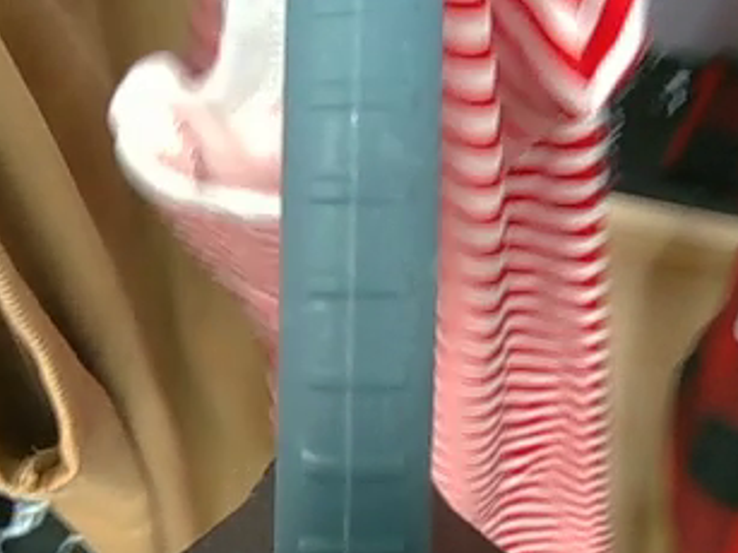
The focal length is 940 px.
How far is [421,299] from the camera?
0.248 ft

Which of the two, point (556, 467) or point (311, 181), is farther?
point (556, 467)

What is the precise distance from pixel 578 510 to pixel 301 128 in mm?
197

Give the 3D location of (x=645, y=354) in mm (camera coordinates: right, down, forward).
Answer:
(163, 46, 556)

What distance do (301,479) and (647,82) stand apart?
0.621 metres

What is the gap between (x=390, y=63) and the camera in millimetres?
75

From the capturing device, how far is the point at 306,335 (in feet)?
0.241

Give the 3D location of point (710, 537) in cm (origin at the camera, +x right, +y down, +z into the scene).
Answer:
(15.0, 11.5, 40.9)

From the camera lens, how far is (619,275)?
0.573 m

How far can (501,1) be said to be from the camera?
0.139 metres

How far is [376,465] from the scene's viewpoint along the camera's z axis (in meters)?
0.073

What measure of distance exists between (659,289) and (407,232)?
52.4 centimetres

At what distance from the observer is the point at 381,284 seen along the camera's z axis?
0.074m

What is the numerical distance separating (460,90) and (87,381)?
0.121 m

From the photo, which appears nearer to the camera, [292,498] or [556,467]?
[292,498]

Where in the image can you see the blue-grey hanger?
(356, 224)

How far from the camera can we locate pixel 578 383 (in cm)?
21.4
